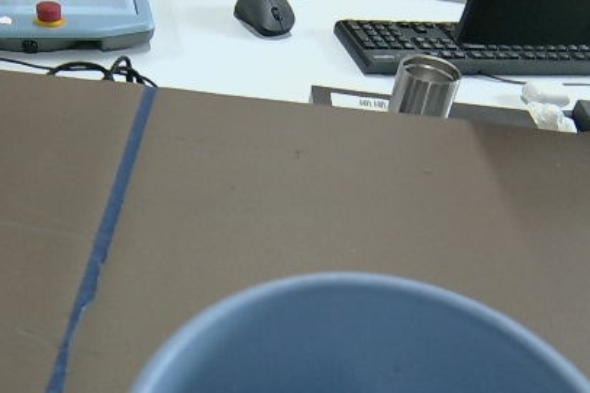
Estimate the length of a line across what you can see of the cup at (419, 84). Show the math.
True size ≈ 5.6 cm
Opposite edges: (394, 79), (455, 93)
Apparent size = √((455 - 394)² + (93 - 79)²) = 63 px
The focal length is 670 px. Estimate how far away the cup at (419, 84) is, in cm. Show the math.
Distance from the camera = focal length · true size / apparent size = 670 · 5.6 / 63 = 59.6 cm
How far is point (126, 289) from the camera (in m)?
0.38
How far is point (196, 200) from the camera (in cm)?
45.0
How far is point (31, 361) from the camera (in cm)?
33.5
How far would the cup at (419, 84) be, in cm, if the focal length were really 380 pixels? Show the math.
Distance from the camera = focal length · true size / apparent size = 380 · 5.6 / 63 = 33.8 cm
